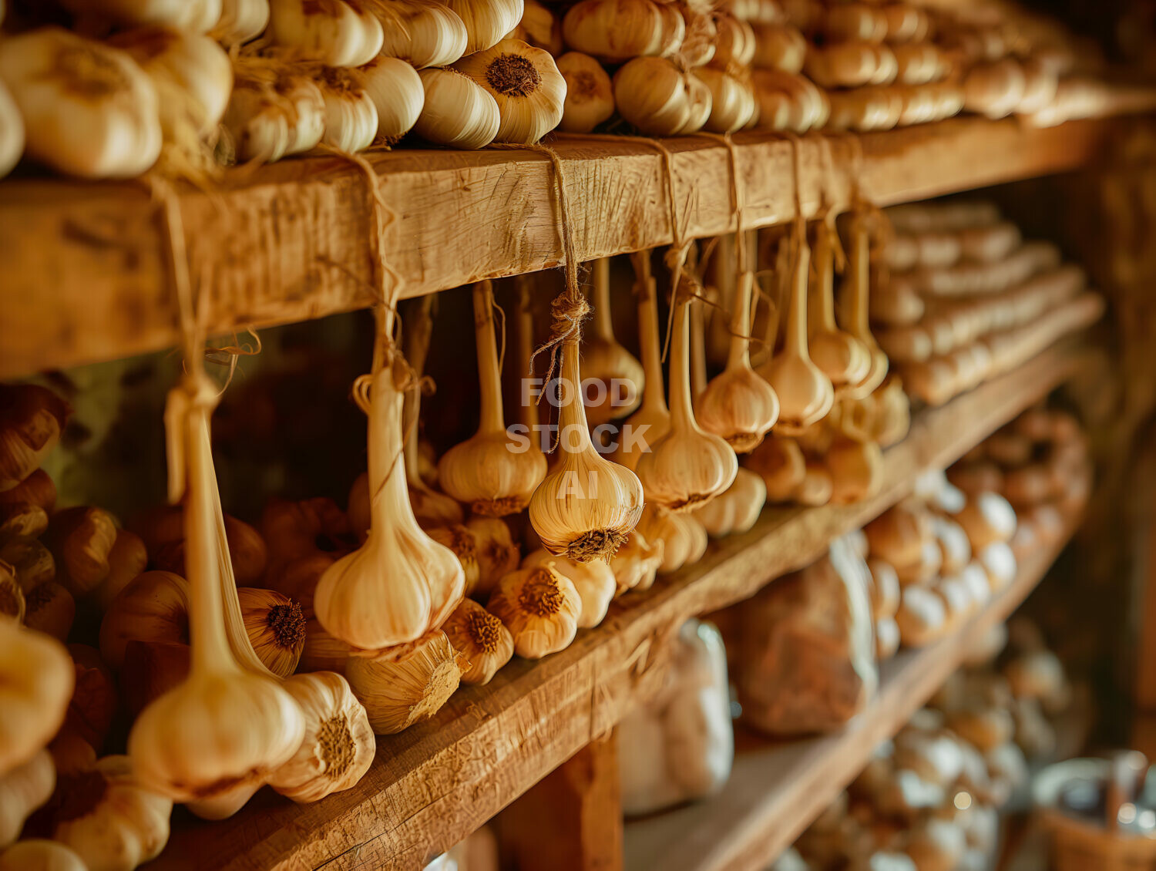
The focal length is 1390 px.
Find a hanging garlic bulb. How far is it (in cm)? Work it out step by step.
Position in the image: (215, 693)
Opposite edges: (194, 370), (219, 815)
Size in pixels = sqrt((219 - 194)**2 + (815 - 370)**2) = 446 px
True size ~ 13.5 cm
Depth = focal length * true size / size in pixels = 1390 * 13.5 / 446 = 42.1 cm
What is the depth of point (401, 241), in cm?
44.8
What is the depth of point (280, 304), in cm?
41.6
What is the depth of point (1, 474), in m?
0.508
